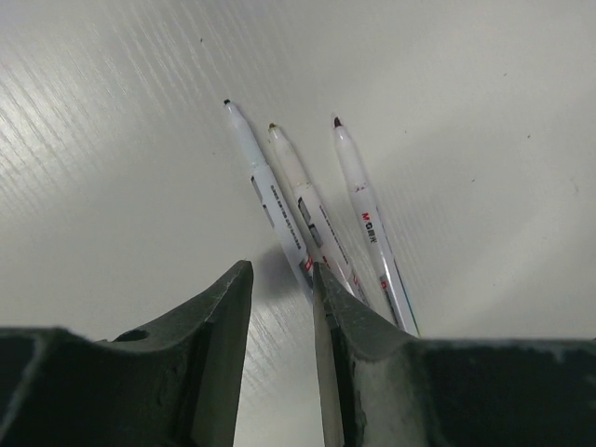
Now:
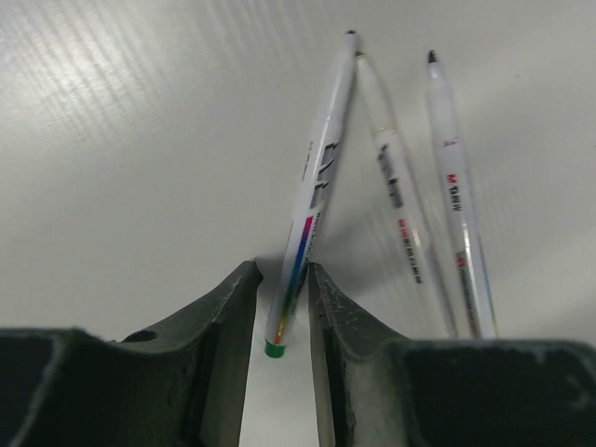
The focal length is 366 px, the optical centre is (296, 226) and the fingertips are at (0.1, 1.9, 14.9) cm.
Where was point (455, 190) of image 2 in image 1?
[370, 225]
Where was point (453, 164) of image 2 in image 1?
[366, 205]
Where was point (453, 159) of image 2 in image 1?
[364, 201]
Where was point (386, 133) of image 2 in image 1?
[302, 187]
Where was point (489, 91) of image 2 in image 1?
[386, 145]
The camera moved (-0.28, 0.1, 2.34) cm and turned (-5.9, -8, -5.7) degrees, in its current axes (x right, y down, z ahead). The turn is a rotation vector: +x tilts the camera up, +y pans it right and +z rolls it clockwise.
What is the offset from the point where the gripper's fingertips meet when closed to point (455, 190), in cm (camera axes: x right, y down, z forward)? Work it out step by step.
In image 1: (370, 225)
Lens distortion: small
With the camera's turn undone = (370, 225) rotated by (5.9, 8, 5.7) degrees = (427, 197)
Shift in x = 427 - 455 = -28 px
Pixels from centre = 427 - 296 = 131 px
Depth = (focal length * move right - pixels from centre * move ahead) / shift = (366 * (-0.28) - 131 * 2.34) / (-28) = (-102.48 - 306.54) / (-28) = -409.02 / (-28) = 14.6 cm
Right of the camera = (x - centre x) * depth / focal length = (455 - 296) * 14.6 / 366 = 6.3 cm
Down from the camera = (y - centre y) * depth / focal length = (190 - 226) * 14.6 / 366 = -1.4 cm
Offset = (right, down, depth) - fingertips = (6.3, -1.4, 14.6) - (0.1, 1.9, 14.9) = (6.2, -3.3, -0.3) cm
Between the fingers? no
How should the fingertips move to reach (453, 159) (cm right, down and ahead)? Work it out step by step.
In image 1: (364, 201)
Lens distortion: small
With the camera's turn undone = (364, 201) rotated by (5.9, 8, 5.7) degrees = (424, 171)
Shift in x = 424 - 453 = -29 px
Pixels from centre = 424 - 296 = 128 px
Depth = (focal length * move right - pixels from centre * move ahead) / shift = (366 * (-0.28) - 128 * 2.34) / (-29) = (-102.48 - 299.52) / (-29) = -402 / (-29) = 13.9 cm
Right of the camera = (x - centre x) * depth / focal length = (453 - 296) * 13.9 / 366 = 6.0 cm
Down from the camera = (y - centre y) * depth / focal length = (159 - 226) * 13.9 / 366 = -2.5 cm
Offset = (right, down, depth) - fingertips = (6.0, -2.5, 13.9) - (0.1, 1.9, 14.9) = (5.9, -4.4, -1.0) cm
Between the fingers? no
